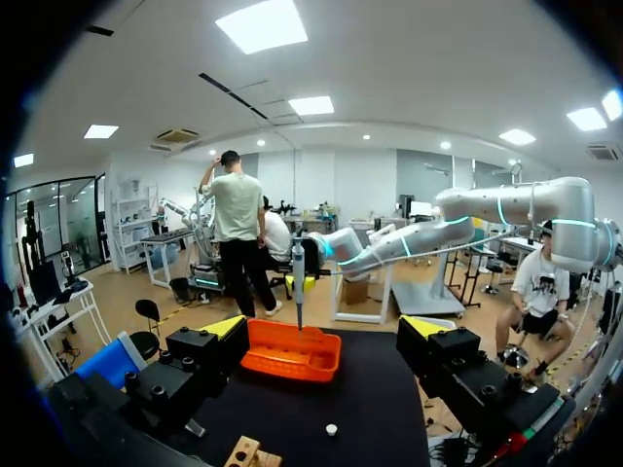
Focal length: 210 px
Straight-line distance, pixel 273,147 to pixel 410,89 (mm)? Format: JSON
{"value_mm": 3745}

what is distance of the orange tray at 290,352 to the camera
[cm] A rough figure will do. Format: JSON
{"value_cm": 58}

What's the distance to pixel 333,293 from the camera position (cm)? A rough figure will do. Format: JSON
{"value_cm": 194}

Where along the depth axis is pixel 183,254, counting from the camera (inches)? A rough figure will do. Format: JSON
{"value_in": 163}

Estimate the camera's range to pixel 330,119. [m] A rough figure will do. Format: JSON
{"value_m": 3.21}

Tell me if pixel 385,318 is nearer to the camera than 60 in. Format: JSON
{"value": false}

